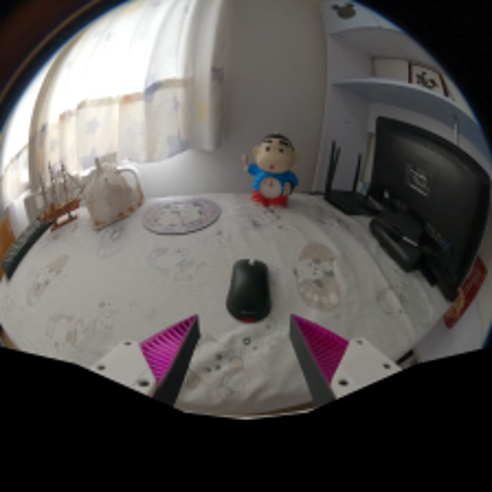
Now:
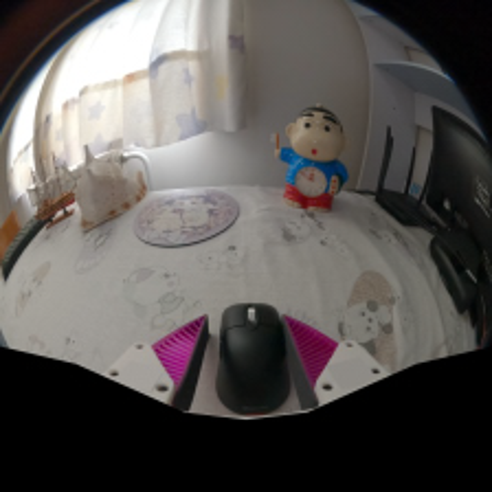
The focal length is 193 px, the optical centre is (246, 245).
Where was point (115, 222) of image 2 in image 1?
[124, 222]
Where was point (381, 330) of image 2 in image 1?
[324, 274]
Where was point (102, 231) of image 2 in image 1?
[115, 228]
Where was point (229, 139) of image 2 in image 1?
[207, 156]
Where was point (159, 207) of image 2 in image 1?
[159, 210]
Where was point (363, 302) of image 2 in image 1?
[309, 258]
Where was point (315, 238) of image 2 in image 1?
[274, 225]
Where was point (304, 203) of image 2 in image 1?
[266, 203]
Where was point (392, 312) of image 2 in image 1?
[332, 265]
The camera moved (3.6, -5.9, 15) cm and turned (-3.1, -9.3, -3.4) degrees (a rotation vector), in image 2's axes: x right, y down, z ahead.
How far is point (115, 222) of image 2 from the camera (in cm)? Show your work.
Same point in image 1: (124, 222)
Lens distortion: too large to triangulate
Depth ≈ 35.6 cm
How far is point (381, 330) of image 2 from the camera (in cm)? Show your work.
Same point in image 1: (324, 274)
Lens distortion: too large to triangulate
Depth ≈ 18.1 cm
